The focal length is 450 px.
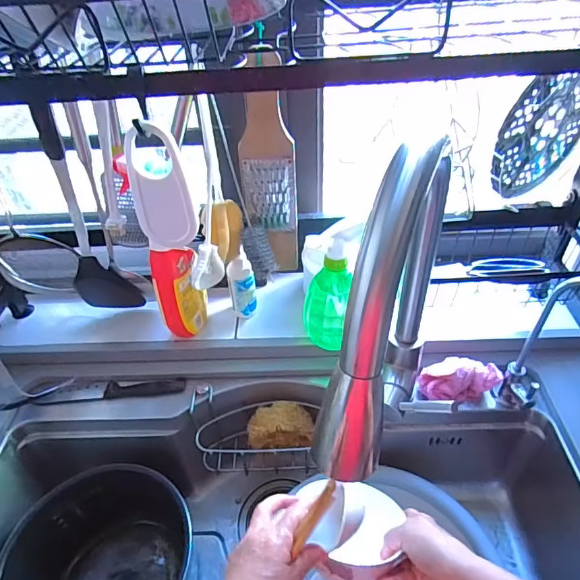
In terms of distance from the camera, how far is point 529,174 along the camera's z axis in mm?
617

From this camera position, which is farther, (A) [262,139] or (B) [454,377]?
(B) [454,377]

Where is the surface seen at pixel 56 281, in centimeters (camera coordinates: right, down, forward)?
(-41.0, -1.5, 78.1)

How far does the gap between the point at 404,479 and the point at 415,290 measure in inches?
11.67

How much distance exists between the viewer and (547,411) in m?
0.610

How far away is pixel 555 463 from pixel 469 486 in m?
0.190

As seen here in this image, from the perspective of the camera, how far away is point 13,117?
59.3 centimetres

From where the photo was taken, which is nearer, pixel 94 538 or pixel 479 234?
pixel 479 234

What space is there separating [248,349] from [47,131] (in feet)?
1.272

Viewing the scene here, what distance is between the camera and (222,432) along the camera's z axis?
70.5cm

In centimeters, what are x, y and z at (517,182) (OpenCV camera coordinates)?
(31.4, -14.8, 61.4)

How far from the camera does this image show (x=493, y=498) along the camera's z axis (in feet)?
2.340

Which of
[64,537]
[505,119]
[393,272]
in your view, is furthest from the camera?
[64,537]

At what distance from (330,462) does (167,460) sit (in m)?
0.555

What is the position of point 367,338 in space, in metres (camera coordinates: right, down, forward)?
(0.049, 0.031, 0.282)

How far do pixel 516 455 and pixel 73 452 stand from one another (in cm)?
70.8

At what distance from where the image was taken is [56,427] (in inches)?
25.93

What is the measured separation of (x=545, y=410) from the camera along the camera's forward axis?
2.005ft

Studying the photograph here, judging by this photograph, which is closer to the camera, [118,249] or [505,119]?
[505,119]

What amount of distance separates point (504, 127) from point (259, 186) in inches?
11.98

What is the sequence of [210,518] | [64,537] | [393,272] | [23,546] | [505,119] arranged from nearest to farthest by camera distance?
[393,272]
[505,119]
[23,546]
[64,537]
[210,518]

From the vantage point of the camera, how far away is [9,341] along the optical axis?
72.2 centimetres

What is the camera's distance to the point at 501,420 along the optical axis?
634 millimetres
